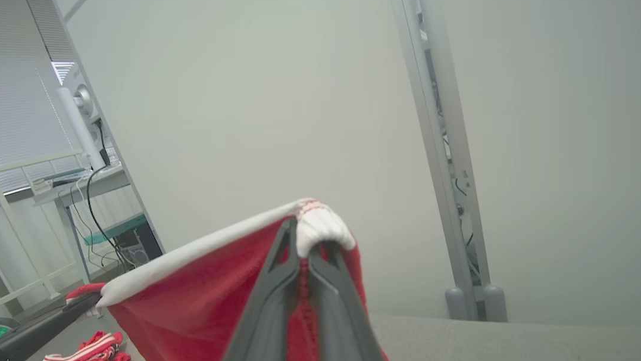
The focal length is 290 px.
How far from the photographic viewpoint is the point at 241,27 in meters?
0.69

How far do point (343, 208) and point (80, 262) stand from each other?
5.418 ft

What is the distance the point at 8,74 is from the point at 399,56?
9.371 feet

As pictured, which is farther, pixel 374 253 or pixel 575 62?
pixel 374 253

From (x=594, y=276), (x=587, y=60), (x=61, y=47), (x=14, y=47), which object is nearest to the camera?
(x=587, y=60)

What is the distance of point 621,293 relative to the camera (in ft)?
1.72

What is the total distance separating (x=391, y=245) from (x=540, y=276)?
0.29 m

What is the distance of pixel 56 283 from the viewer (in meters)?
1.96

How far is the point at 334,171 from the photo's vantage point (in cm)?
69.6

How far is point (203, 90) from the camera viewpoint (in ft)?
2.55

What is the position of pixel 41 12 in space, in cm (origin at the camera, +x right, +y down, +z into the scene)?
(-223.7, -136.3, 220.2)

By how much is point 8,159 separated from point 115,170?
1.70m

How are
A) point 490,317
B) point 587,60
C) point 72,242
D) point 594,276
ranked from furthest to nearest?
point 72,242, point 490,317, point 594,276, point 587,60

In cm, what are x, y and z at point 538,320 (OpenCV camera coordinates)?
(45.0, 29.0, 60.1)

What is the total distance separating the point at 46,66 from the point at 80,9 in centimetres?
196.0

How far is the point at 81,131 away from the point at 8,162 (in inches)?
55.38

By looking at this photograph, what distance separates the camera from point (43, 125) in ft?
6.83

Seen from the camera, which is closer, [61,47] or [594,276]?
[594,276]

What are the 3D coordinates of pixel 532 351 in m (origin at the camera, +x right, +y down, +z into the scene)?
(0.236, 0.190, 0.320)

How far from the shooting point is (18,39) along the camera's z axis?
2.05 metres

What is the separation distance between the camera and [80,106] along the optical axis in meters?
1.16

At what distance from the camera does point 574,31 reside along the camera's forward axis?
46.4 cm

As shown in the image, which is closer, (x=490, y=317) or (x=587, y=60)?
(x=587, y=60)
